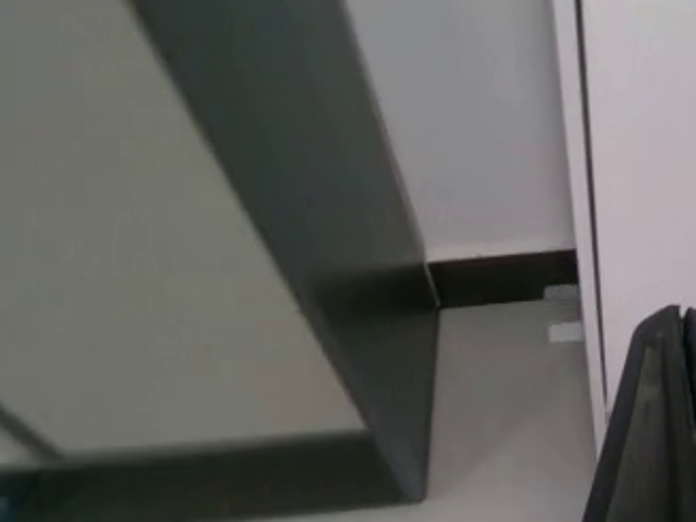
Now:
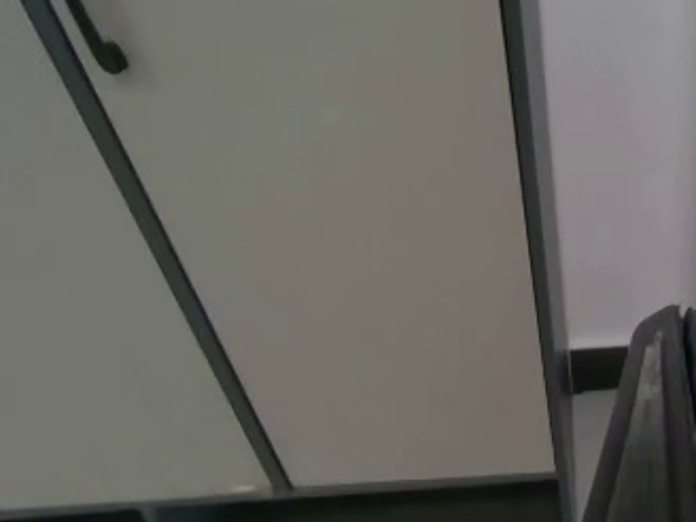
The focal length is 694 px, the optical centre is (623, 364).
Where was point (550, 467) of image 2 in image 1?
[358, 424]
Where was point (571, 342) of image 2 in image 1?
[428, 254]
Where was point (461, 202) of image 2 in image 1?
[126, 140]
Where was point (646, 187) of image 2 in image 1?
[480, 75]
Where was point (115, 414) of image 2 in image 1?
out of view
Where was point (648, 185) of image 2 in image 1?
[482, 72]
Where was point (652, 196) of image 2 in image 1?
[490, 85]
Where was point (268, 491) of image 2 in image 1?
[31, 461]
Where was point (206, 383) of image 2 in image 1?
out of view
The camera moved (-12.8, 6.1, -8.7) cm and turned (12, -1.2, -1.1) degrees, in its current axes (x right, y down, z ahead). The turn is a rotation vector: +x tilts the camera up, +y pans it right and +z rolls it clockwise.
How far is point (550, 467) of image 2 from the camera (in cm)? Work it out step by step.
Same point in image 1: (358, 424)
Lens distortion: small
Corrected for the turn = (358, 424) rotated by (-12, 1.2, 1.1) degrees = (362, 569)
Shift in x = 362 − 550 = -188 px
Pixels from centre = 362 − 623 = -261 px
Depth = (focal length × move right − pixels from centre × move ahead) / shift = (694 × (-12.8) − (-261) × (-8.7)) / (-188) = (-8883.2 − 2270.7) / (-188) = -11153.9 / (-188) = 59.3 cm
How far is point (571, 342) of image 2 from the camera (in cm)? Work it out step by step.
Same point in image 1: (428, 254)
Lens distortion: small
Corrected for the turn = (428, 254) rotated by (-12, 1.2, 1.1) degrees = (446, 397)
Shift in x = 446 − 571 = -125 px
Pixels from centre = 446 − 623 = -177 px
Depth = (focal length × move right − pixels from centre × move ahead) / shift = (694 × (-12.8) − (-177) × (-8.7)) / (-125) = (-8883.2 − 1539.9) / (-125) = -10423.1 / (-125) = 83.4 cm
